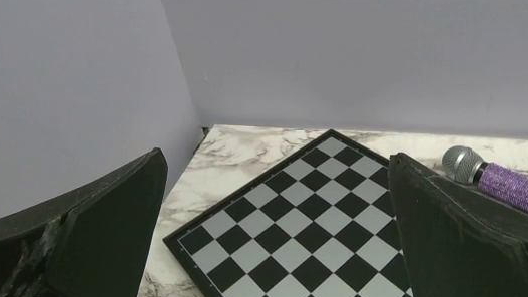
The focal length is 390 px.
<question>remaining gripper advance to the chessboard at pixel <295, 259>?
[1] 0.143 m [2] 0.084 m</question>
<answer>2</answer>
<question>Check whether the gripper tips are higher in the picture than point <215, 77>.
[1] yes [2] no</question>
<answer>2</answer>
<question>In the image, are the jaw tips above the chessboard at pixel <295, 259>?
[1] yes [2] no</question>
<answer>1</answer>
